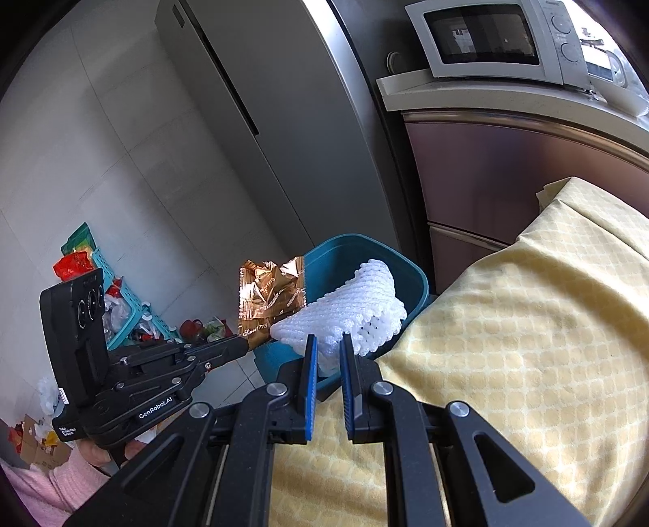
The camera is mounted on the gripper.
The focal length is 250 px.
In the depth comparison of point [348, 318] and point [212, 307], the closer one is point [348, 318].
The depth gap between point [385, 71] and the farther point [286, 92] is 8 cm.
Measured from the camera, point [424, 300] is 22 cm away.
